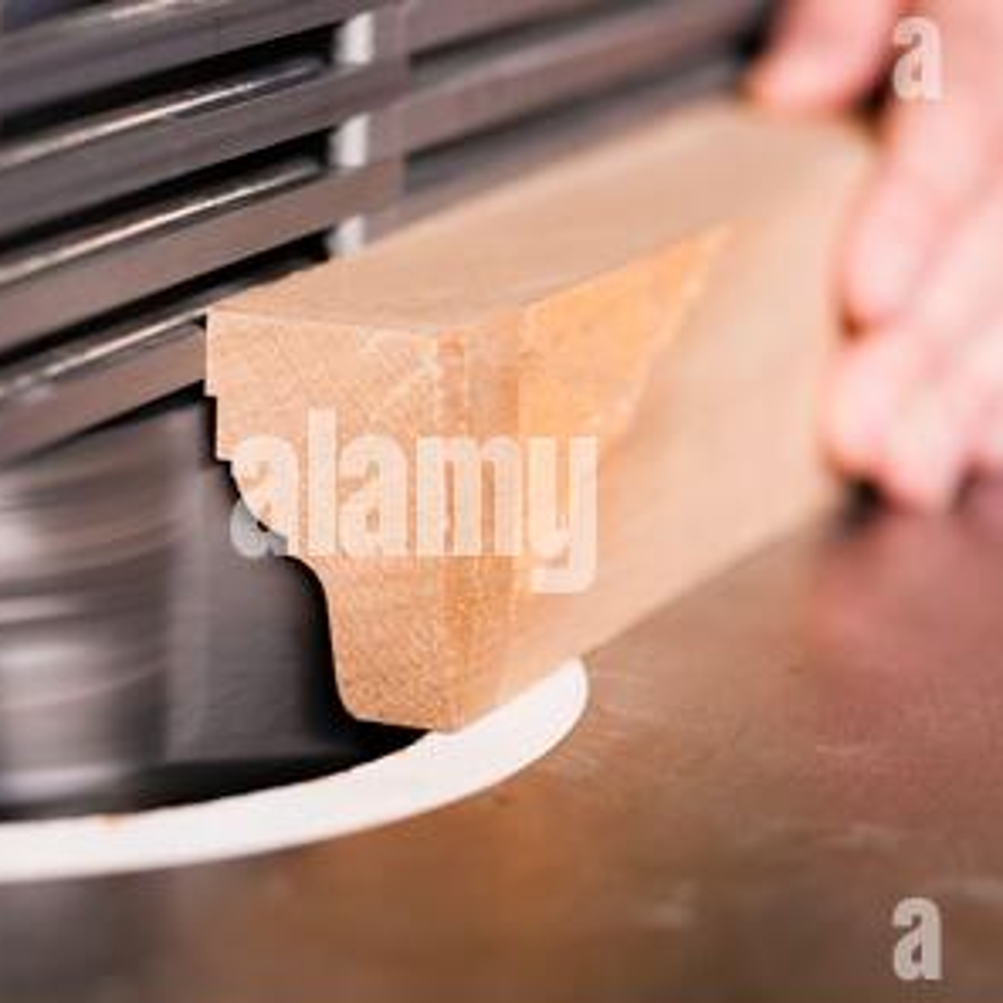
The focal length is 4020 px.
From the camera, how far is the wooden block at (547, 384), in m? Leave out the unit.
0.741
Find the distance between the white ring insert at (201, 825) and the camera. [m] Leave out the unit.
0.692
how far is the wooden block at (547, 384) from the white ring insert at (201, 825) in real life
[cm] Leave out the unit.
11.0
